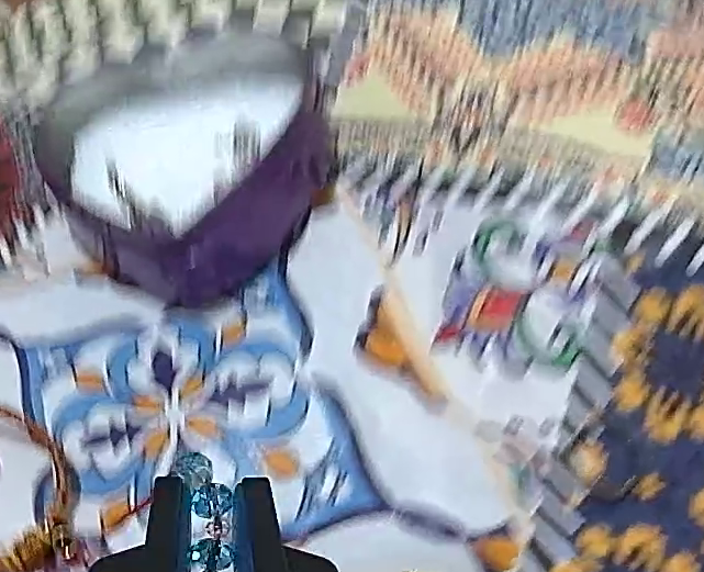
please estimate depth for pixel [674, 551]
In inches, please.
5.9
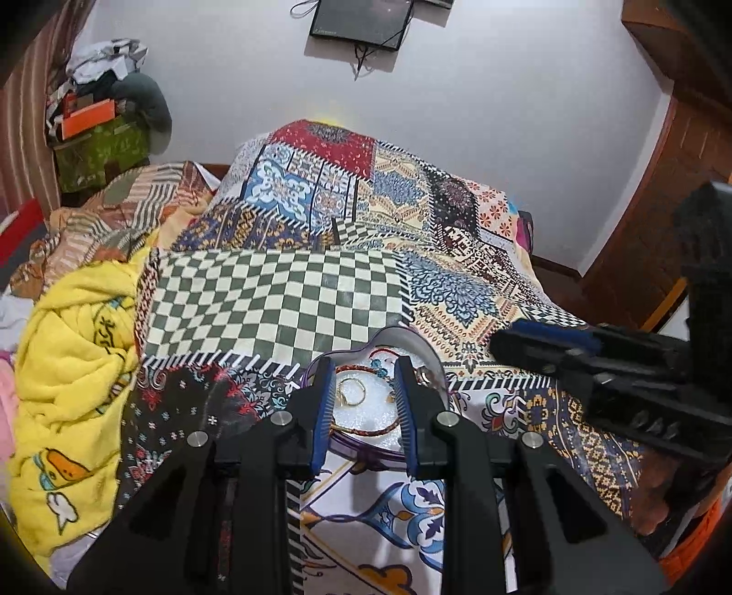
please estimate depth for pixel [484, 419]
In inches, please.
8.2
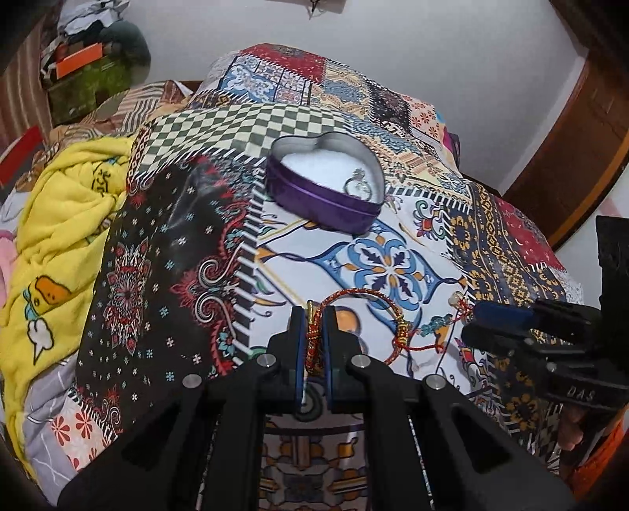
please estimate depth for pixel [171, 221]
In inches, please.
6.3
